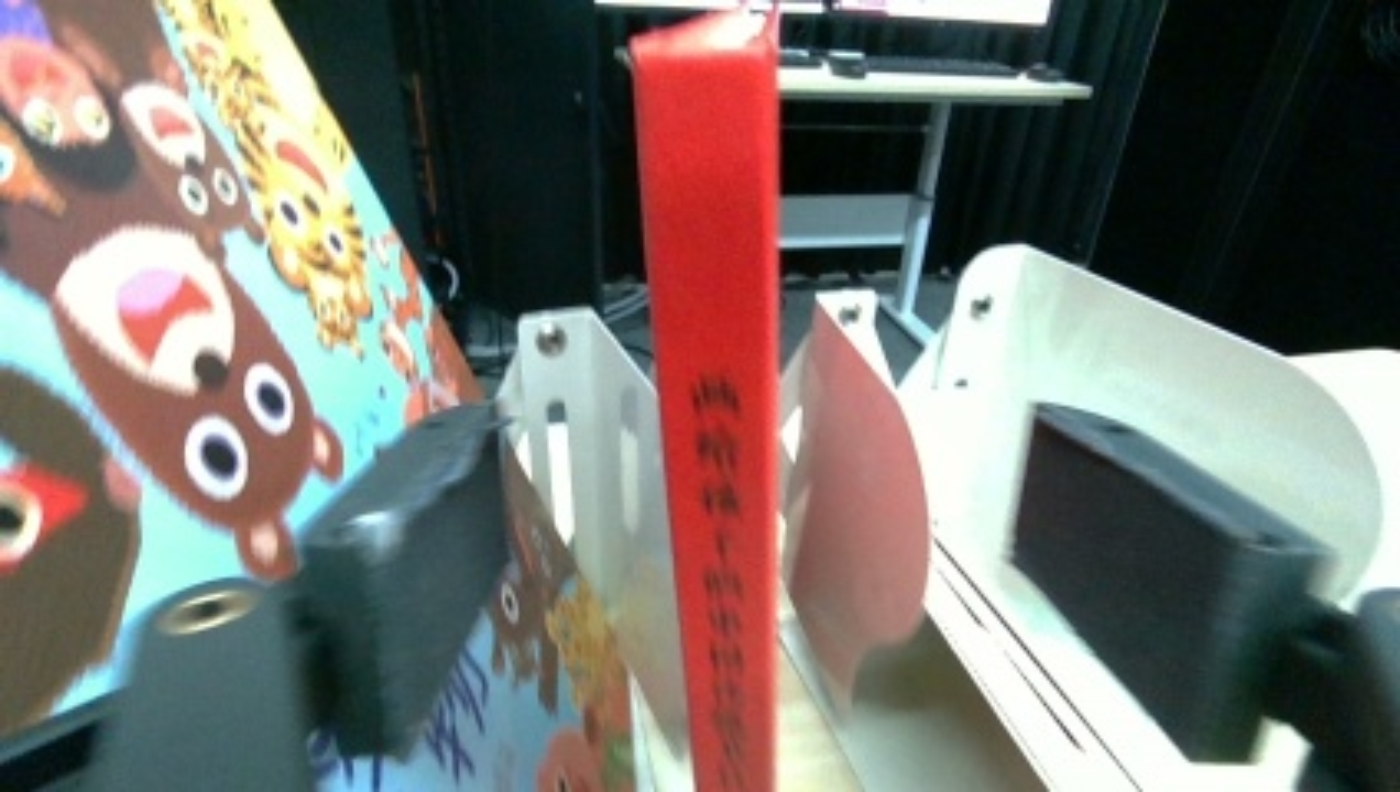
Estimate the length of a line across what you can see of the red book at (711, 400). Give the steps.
True size ≈ 1.1 cm
Edges: (663, 403), (775, 398)
Size in pixels = √((775 − 663)² + (403 − 398)²) = 112 px
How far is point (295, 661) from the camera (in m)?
0.054
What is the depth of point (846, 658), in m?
0.258
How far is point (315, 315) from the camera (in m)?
0.145
